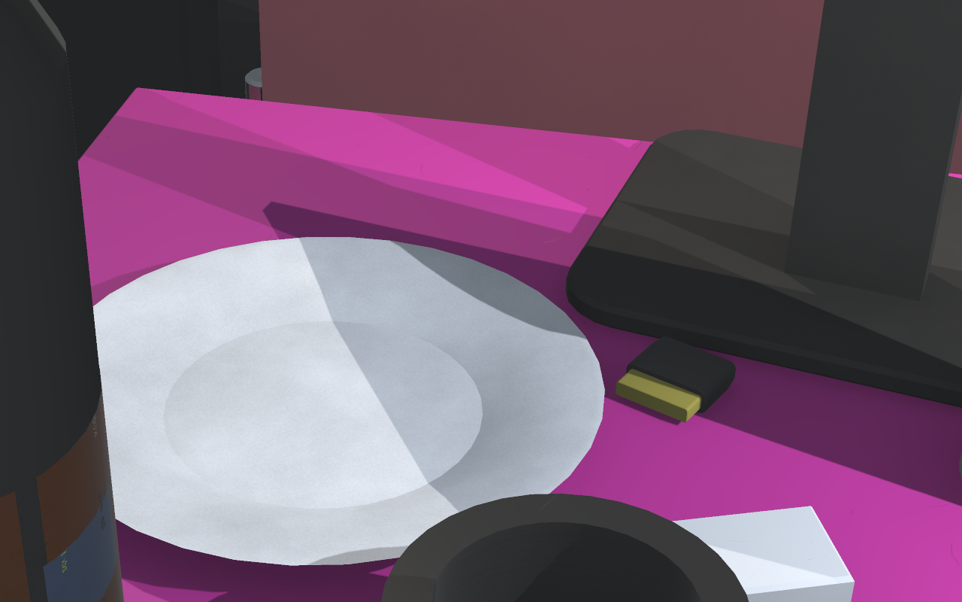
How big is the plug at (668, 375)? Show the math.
True size ~ 3.5 cm
Endpoints: (632, 361), (719, 396)
Size in pixels = sqrt((719 - 632)**2 + (396 - 361)**2) = 94 px
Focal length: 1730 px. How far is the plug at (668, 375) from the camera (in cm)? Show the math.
Distance = focal length * true size / size in pixels = 1730 * 3.5 / 94 = 64.4 cm
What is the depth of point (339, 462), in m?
0.600
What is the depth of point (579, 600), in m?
0.524
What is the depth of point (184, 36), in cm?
163.9
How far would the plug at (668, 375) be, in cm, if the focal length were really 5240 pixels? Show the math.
Distance = focal length * true size / size in pixels = 5240 * 3.5 / 94 = 195.1 cm
